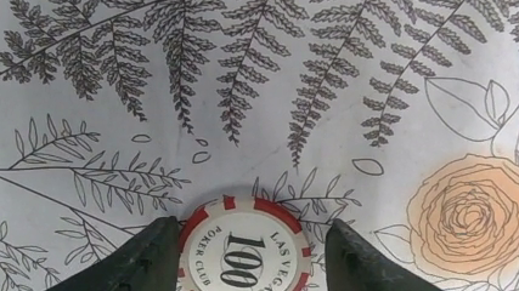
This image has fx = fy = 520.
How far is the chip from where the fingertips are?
About 1.7 cm.

